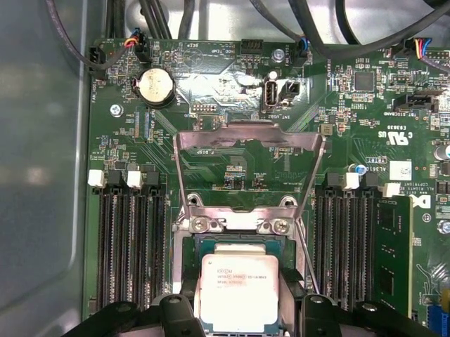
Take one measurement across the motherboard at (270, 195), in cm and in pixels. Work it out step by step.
True size: about 13.7 cm
Edges: (266, 279), (278, 42)
Size in the image = sqrt((278 - 266)^2 + (279 - 42)^2) = 237 px
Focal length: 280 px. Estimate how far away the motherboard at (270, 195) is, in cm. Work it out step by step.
Depth = focal length * true size / size in the image = 280 * 13.7 / 237 = 16.2 cm
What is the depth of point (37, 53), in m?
0.12
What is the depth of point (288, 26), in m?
0.18
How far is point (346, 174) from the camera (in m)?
0.15
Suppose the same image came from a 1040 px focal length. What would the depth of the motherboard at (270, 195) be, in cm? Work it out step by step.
Depth = focal length * true size / size in the image = 1040 * 13.7 / 237 = 60.1 cm
